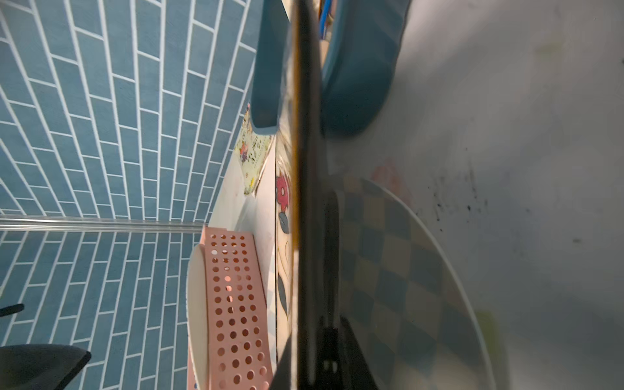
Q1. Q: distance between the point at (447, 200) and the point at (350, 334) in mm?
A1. 93

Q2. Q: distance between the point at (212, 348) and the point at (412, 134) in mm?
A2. 299

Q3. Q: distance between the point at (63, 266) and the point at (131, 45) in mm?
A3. 668

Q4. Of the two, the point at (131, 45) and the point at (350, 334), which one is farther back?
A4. point at (131, 45)

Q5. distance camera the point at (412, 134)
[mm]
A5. 148

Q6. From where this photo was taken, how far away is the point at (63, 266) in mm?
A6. 663

